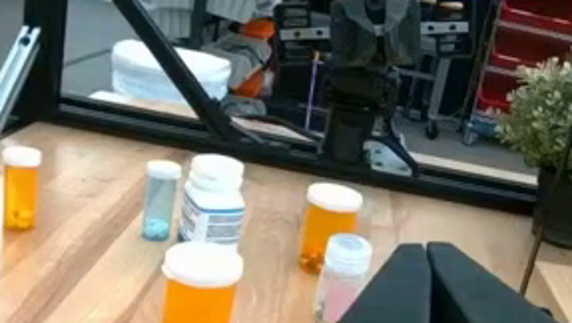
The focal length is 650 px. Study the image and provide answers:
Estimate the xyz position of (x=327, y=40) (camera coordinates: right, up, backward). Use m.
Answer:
(0.040, 0.111, -0.592)

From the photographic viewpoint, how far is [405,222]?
0.665 meters

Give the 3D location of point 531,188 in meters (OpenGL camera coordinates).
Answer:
(0.306, -0.033, -0.772)

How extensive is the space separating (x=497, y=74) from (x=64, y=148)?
12.555 ft

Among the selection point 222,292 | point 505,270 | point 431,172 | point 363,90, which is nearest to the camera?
point 222,292

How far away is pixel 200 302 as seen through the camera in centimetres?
37.1

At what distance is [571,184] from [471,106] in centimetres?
365.6

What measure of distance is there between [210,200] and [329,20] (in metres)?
0.215

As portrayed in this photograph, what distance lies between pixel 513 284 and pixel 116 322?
13.47 inches

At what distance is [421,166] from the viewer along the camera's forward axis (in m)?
0.798

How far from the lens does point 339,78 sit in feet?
2.386

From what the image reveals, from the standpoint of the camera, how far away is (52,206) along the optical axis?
574 millimetres

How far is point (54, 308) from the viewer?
434mm

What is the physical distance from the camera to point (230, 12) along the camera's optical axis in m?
2.830

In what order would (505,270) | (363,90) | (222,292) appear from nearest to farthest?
(222,292) → (505,270) → (363,90)

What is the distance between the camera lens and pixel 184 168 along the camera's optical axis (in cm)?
71.6

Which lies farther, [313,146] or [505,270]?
[313,146]

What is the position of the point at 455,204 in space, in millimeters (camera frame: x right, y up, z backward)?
(201, -50, -744)

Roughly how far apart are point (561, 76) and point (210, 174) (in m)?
0.361

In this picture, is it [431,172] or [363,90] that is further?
[431,172]

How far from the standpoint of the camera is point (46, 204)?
57.6cm

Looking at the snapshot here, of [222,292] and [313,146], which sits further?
[313,146]

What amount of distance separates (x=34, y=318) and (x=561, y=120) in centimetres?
47.6
